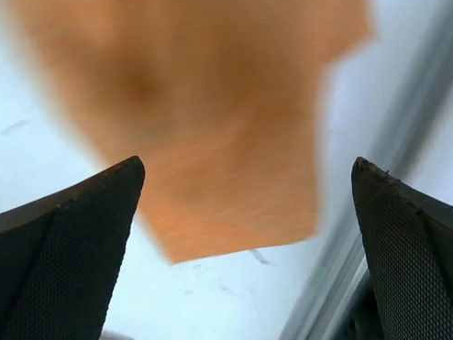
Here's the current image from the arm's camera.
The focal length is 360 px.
Please estimate how far the metal rail lies ahead of the gripper tips along its pointing axis. Use cm. No need to be exact.
3 cm

Do we move right or left to line up with the metal rail?
Right

if the hand moves 30 cm straight ahead, does it still fall short of the cloth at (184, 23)
No

Does the hand's line of travel pass the cloth at a distance of 3 cm or less?
No

